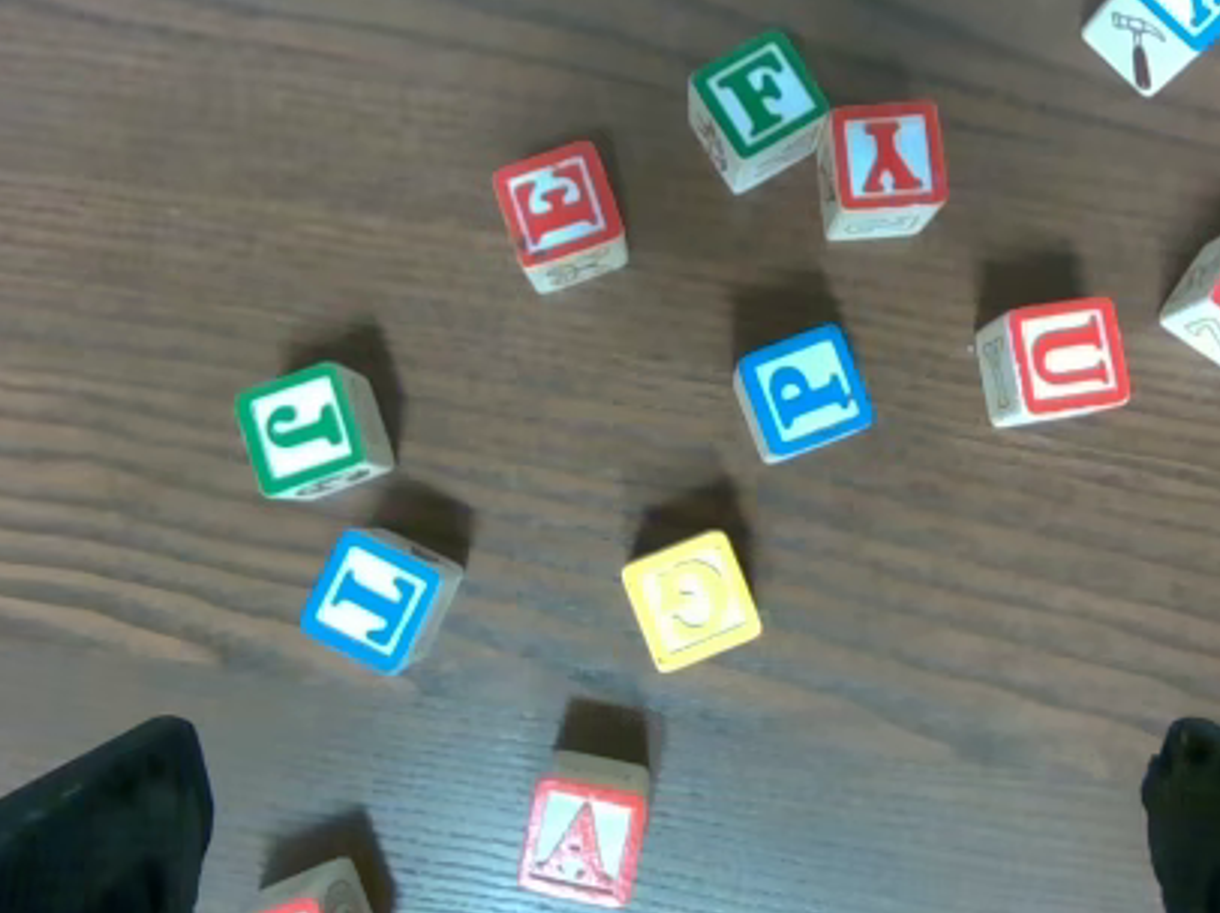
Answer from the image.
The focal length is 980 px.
If the camera were centred on the red-lettered cube at [551, 187] and should pan to centre the green-lettered cube at [311, 412], which pan direction would be an error, left or right?
A) left
B) right
-> B)
Suppose the picture is reflected across a vertical line. Would the green-lettered cube at [311, 412] then sit to the left or right of the red-lettered cube at [551, 187]?
A) left
B) right
-> B)
